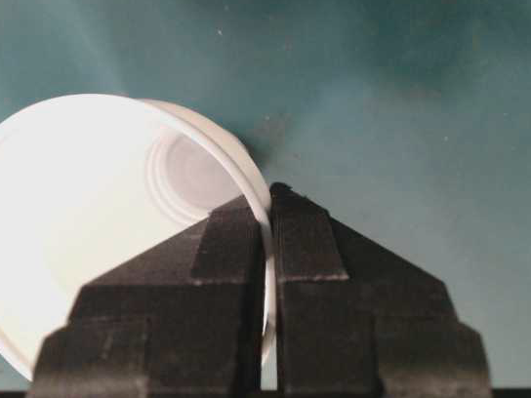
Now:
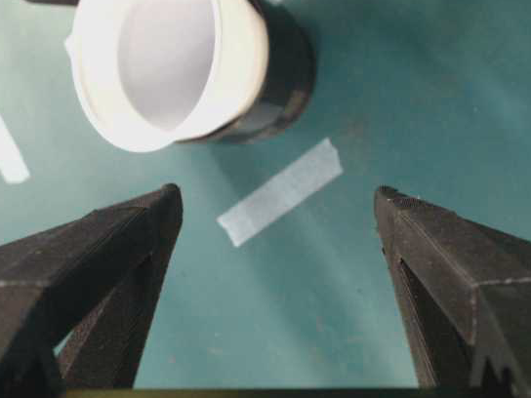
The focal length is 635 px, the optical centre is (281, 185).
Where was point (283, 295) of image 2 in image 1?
hidden
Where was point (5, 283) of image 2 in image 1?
on the gripper
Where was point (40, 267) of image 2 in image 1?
on the gripper
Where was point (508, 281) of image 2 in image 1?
on the gripper
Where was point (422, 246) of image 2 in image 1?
on the gripper
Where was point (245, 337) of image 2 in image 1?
hidden
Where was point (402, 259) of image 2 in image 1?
on the gripper
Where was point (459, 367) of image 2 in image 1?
on the gripper
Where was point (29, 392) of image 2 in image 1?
on the gripper
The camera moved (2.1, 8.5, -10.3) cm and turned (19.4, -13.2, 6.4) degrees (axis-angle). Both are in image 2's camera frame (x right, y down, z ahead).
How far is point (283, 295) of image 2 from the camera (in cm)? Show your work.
In image 1: hidden, so can't triangulate
Estimated depth ~ 32.3 cm
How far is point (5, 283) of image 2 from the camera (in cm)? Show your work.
In image 1: it moves with the camera, so can't triangulate
Estimated depth ~ 9.1 cm
